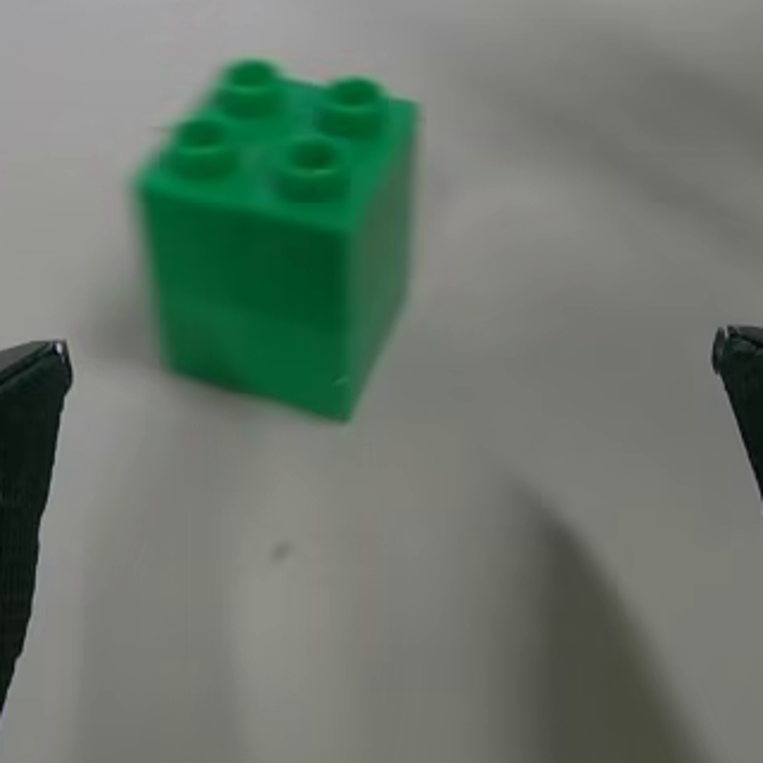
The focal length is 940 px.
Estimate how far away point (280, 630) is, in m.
0.111
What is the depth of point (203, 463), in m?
0.130
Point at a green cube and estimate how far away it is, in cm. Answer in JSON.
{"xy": [280, 234], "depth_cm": 11.7}
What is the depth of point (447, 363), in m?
0.142
